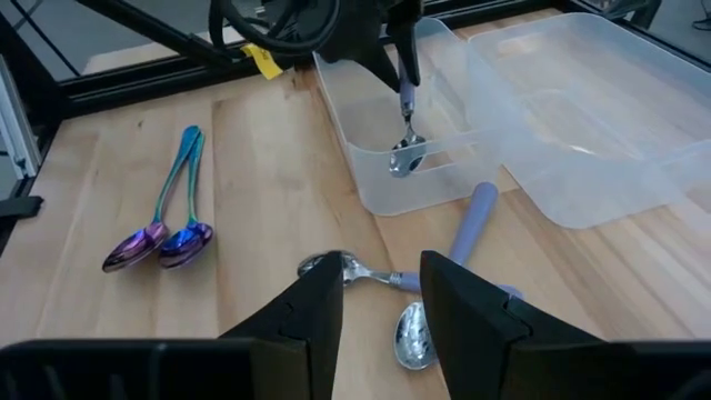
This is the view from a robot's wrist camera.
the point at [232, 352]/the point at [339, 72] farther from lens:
The point at [339, 72].
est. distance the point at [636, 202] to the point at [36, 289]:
0.499 m.
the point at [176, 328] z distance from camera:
0.267 m.
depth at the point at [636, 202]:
0.283 m.
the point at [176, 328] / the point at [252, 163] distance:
0.179 m.
